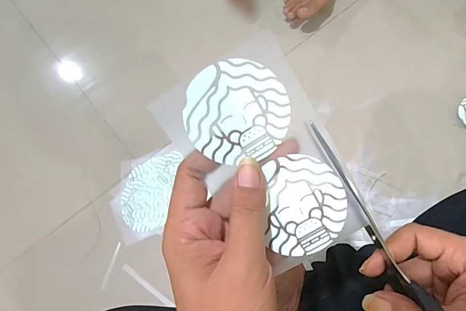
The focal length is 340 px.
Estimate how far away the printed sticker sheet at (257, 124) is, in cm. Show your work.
Opposite edges: (198, 72), (319, 260)
Physical span ≈ 14.9 cm
Span in pixels = sqrt((319 - 198)^2 + (260 - 72)^2) = 224 px
Distance = focal length * physical span / span in pixels = 340 * 14.9 / 224 = 22.6 cm
